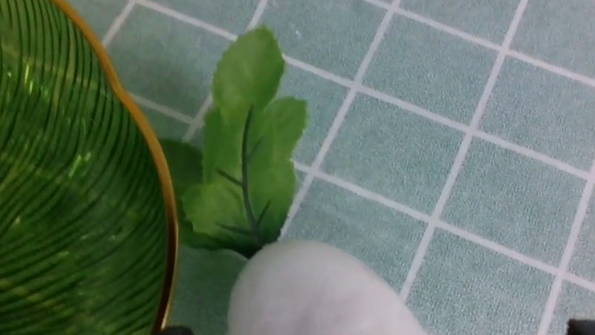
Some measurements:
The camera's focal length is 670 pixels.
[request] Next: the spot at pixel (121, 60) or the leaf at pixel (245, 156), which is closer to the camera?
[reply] The leaf at pixel (245, 156) is closer to the camera.
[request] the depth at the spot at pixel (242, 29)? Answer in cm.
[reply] Its depth is about 26.9cm.
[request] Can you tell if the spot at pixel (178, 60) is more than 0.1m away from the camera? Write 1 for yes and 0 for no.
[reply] 1
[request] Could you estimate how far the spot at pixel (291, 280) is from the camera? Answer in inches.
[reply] I'd say 6.9in.
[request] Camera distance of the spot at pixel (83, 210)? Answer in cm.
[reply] Maybe 22.9cm.
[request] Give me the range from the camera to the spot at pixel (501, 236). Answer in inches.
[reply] Approximately 9.0in.
